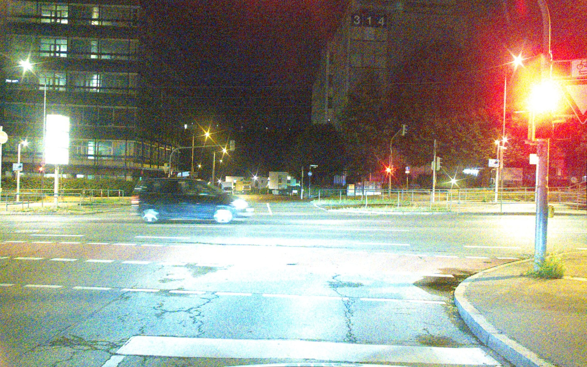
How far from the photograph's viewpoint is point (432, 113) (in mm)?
53427

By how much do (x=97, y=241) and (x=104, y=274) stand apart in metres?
4.90

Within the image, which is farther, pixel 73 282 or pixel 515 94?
pixel 515 94

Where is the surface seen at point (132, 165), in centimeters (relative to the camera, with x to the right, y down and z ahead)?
(-1978, -172, 5902)

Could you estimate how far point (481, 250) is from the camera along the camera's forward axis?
487 inches

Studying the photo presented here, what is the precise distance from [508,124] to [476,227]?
121 feet

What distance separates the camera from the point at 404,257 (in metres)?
10.8

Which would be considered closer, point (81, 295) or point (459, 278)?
point (81, 295)

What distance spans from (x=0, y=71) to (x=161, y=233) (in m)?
56.2

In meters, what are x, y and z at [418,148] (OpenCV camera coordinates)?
(13.31, -3.39, 54.54)

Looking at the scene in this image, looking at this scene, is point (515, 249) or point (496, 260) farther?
point (515, 249)

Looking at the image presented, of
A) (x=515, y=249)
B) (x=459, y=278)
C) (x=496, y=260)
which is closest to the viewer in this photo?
(x=459, y=278)

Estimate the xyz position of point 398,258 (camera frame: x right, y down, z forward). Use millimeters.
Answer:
(2210, 1625, 10841)

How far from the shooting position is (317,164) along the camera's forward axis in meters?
58.3

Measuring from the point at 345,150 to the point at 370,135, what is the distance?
707 centimetres

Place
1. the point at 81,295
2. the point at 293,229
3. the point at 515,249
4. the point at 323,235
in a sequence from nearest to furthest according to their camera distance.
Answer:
the point at 81,295 → the point at 515,249 → the point at 323,235 → the point at 293,229

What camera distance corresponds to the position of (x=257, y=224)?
60.5 feet

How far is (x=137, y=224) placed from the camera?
1798 cm

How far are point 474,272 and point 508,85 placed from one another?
44.7 metres

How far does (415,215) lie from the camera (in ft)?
73.6

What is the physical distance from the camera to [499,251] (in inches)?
484

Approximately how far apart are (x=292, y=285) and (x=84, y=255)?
495cm

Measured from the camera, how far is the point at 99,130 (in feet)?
193
